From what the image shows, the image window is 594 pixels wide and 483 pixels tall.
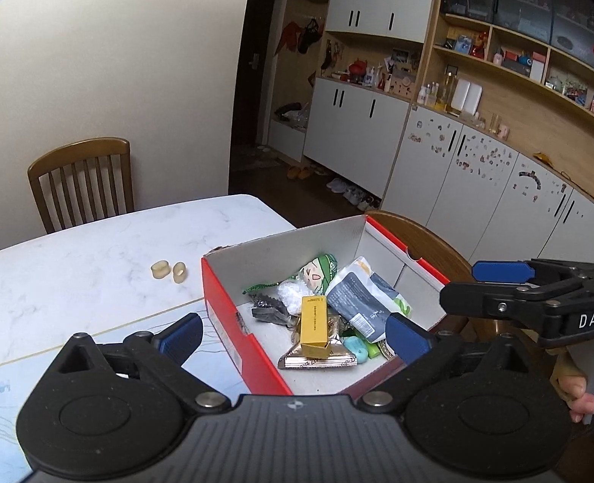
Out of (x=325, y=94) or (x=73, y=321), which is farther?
(x=325, y=94)

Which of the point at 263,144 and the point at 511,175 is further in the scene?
the point at 263,144

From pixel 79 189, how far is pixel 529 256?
2384 mm

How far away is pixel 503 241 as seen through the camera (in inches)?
57.12

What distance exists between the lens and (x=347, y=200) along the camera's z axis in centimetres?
248.5

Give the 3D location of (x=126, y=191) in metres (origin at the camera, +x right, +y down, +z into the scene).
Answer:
(-0.713, -0.213, 1.028)

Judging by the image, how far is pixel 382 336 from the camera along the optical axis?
0.344 metres

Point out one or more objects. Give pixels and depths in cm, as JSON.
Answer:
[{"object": "box", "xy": [222, 298], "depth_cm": 28.7}]

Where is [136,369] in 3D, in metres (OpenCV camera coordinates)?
(-0.054, 0.043, 0.078)

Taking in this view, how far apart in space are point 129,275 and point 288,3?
3.148 m

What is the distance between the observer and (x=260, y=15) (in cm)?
229.3

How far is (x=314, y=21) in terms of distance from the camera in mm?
2428

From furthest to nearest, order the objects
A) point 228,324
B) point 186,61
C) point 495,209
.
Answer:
point 495,209
point 186,61
point 228,324

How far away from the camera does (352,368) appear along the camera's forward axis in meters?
0.346

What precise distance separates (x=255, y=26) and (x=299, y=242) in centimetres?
301.6

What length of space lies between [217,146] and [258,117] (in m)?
1.958

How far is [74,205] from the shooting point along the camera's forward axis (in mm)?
921

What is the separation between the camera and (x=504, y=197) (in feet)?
4.557
